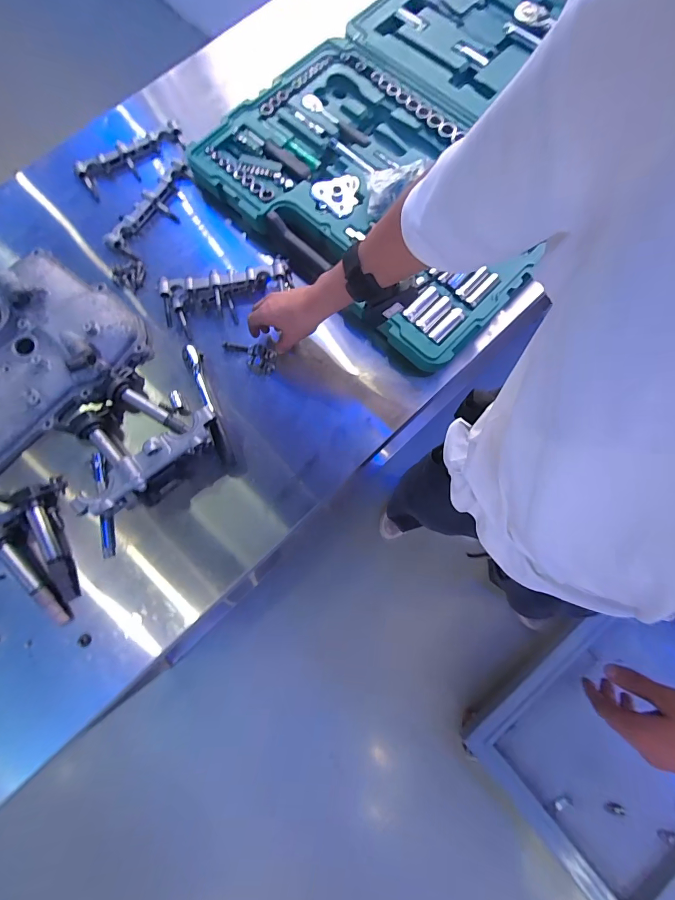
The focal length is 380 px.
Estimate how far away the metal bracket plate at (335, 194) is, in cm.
60.0
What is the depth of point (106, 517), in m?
0.514
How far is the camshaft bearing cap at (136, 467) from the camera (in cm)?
51.9
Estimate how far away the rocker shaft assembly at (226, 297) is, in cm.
60.1
